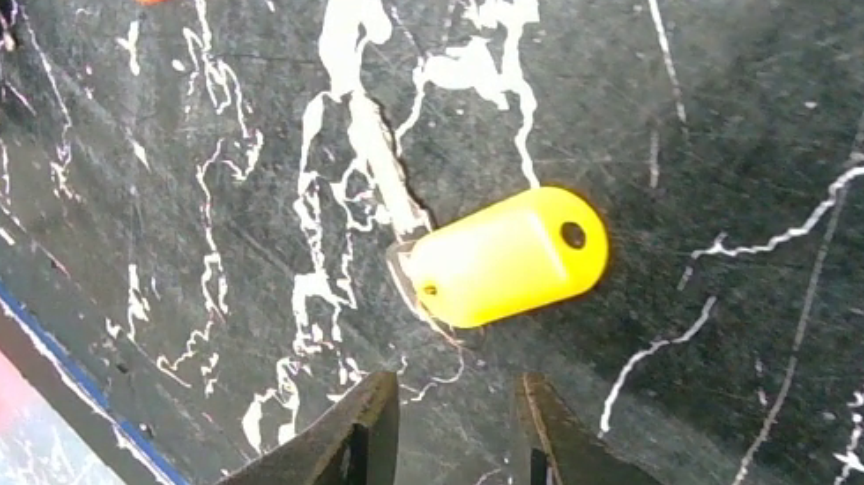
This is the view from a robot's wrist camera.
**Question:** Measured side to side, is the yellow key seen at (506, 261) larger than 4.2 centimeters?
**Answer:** nope

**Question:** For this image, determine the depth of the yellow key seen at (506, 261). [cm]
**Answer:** approx. 14.7 centimeters

